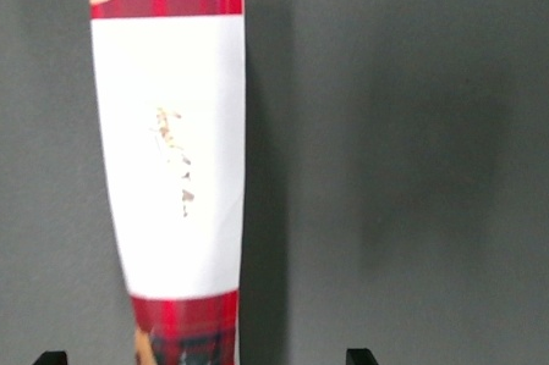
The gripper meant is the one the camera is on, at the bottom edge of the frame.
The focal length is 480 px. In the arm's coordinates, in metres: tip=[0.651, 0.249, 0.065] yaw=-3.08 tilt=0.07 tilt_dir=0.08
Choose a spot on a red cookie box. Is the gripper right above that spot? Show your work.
Red cookie box: at (175, 194)
Going straight down, the gripper lands at: (203, 350)
Error right in the picture ≈ -0.006 m
Error up in the picture ≈ 0.056 m
Picture right, in the arm's axes = (cos(yaw), sin(yaw)) = (cos(-3.08), sin(-3.08)) = (-0.998, -0.062)
Picture up, in the arm's axes = (-sin(yaw), cos(yaw)) = (0.062, -0.998)
Move = error right * picture right + error up * picture up = -0.006 * (-0.998, -0.062) + 0.056 * (0.062, -0.998) = (0.009, -0.056) m
Target = tip + move = (0.651, 0.249) + (0.009, -0.056) = (0.660, 0.193) m
Length of the move = sqrt(0.009^2 + (-0.056)^2) = 0.057 m
Lined up (within 0.02 m)? 0.057 >= 0.02, so no
